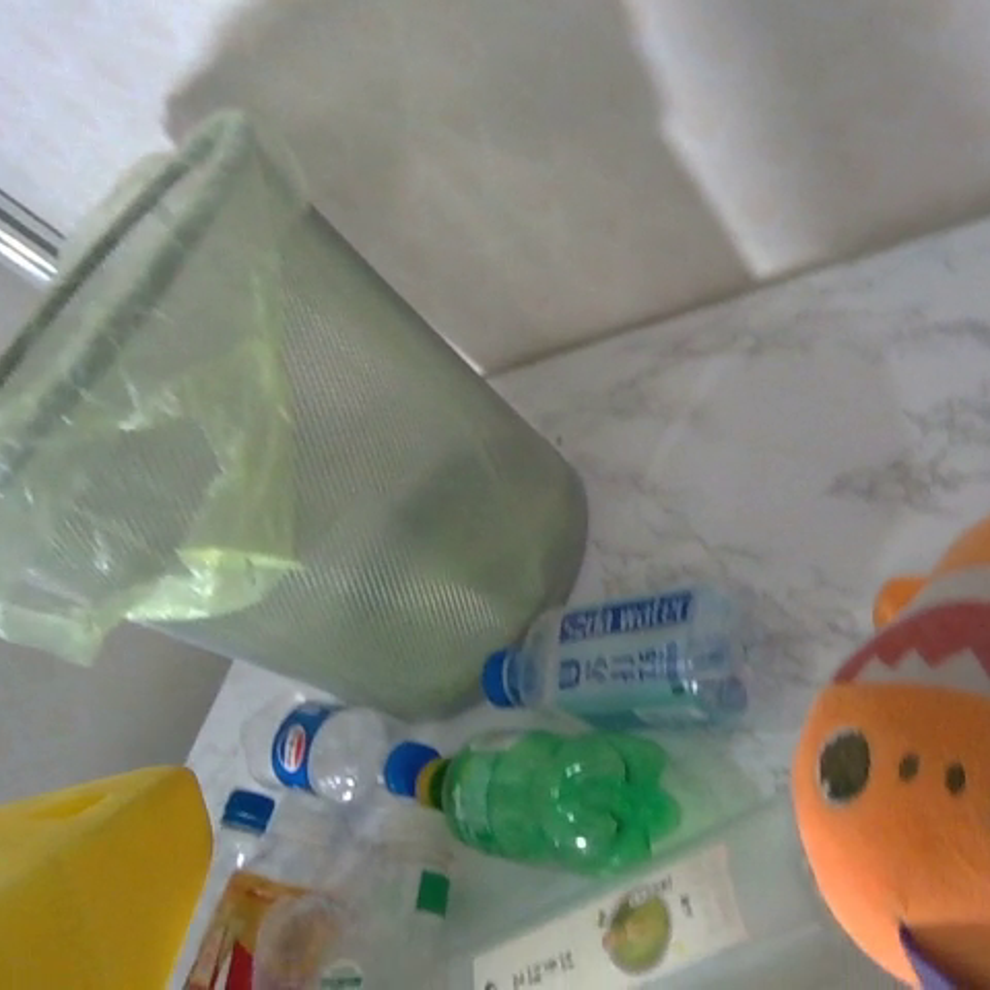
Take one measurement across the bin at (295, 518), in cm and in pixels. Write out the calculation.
Physical span ≈ 35.2 cm
Opposite edges: (36, 311), (471, 700)
Span in the image = √((471 − 36)² + (700 − 311)²) = 584 px
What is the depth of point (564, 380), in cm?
62.8
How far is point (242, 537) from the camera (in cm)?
34.0
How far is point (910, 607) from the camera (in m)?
0.274
